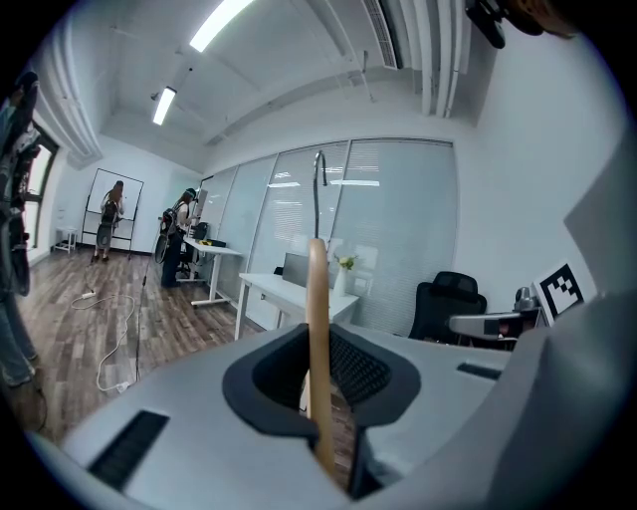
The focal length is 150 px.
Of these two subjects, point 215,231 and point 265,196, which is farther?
point 215,231

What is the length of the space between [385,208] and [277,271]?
1.22 metres

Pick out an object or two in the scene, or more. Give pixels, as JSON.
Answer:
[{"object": "hanger", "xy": [317, 329]}]

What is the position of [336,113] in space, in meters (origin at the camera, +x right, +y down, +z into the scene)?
(0.274, -1.981, 1.679)

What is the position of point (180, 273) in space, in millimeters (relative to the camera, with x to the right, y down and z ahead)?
(-2695, 428, 2333)

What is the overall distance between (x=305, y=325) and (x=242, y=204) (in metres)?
2.61

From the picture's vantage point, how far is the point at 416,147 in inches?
46.72

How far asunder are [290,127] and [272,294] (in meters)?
2.59

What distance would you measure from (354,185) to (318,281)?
155.5 cm

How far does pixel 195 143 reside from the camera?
10.000 feet

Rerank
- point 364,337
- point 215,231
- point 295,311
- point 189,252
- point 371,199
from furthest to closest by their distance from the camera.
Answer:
point 215,231, point 189,252, point 371,199, point 295,311, point 364,337

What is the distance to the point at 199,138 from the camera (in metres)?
3.00

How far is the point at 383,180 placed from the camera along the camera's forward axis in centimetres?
131.5

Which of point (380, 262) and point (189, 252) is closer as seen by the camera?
point (380, 262)

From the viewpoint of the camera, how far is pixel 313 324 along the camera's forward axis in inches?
3.88

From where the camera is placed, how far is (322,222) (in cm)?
154.3

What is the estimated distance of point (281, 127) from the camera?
215.6 centimetres

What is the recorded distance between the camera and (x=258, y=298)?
1819 mm
